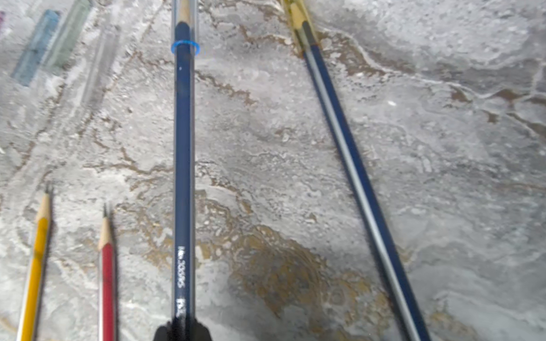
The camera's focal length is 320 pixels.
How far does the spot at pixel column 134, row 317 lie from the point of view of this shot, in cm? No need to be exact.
13

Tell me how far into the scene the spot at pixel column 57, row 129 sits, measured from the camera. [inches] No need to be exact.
6

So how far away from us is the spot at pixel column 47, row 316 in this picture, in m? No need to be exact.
0.13

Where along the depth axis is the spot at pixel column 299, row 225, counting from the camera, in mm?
138

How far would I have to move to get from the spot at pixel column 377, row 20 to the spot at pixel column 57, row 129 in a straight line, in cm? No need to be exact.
17

